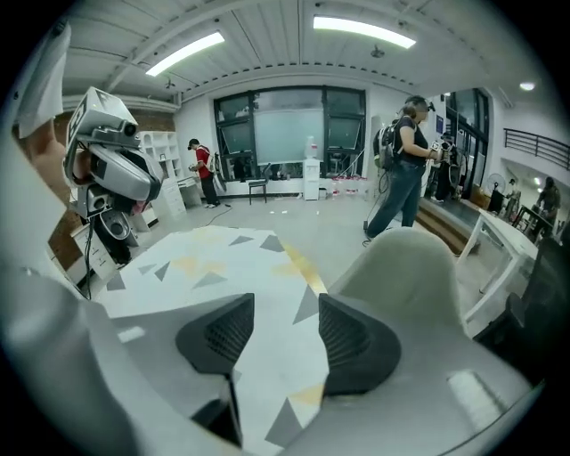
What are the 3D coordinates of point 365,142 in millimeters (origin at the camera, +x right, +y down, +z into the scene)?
(1853, -1982, 2516)

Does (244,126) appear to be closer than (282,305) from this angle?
No

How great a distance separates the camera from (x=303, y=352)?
14.0cm

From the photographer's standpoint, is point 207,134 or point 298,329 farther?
point 207,134

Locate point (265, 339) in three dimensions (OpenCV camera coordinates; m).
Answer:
(-0.027, 0.157, 0.158)

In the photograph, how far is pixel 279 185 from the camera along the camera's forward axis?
3.091 meters

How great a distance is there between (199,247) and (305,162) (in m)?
2.615

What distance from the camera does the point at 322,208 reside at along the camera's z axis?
8.052 ft

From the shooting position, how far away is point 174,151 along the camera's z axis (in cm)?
250.3

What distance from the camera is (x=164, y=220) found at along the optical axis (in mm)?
2397

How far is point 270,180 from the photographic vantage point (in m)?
3.061

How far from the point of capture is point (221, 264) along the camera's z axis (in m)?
0.302

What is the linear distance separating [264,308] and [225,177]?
381.9 centimetres

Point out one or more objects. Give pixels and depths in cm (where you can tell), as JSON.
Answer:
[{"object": "backpack", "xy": [386, 148]}, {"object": "pale grey-green moulded chair", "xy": [409, 259], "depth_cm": 27.2}]

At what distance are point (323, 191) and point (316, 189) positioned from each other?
17.6 centimetres

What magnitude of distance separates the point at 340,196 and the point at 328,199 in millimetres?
301

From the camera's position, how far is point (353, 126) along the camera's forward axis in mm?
2508

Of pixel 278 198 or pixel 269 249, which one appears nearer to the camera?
pixel 269 249
